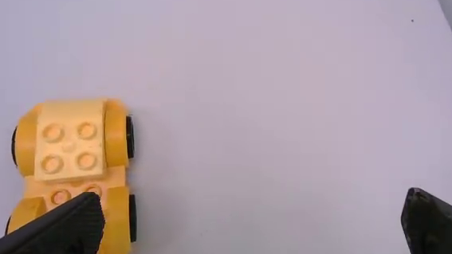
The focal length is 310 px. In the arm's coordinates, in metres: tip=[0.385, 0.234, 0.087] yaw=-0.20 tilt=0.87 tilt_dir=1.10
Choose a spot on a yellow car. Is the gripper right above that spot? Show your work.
Yellow car: at (70, 138)
Where the gripper would land: (194, 213)
Offset right in the image ≈ -0.074 m
Offset up in the image ≈ 0.036 m
Image right, in the arm's axes = (cos(yaw), sin(yaw)) = (cos(-0.20), sin(-0.20)) = (0.980, -0.199)
Image up, in the arm's axes = (-sin(yaw), cos(yaw)) = (0.199, 0.980)
Move = offset right × image right + offset up × image up = -0.074 × (0.980, -0.199) + 0.036 × (0.199, 0.980) = (-0.065, 0.050) m
Goal = tip + move = (0.385, 0.234) + (-0.065, 0.050) = (0.320, 0.284) m
Distance to move = √((-0.065)² + 0.050²) = 0.082 m
Lined up (within 0.02 m)? 0.082 ≥ 0.02, so no
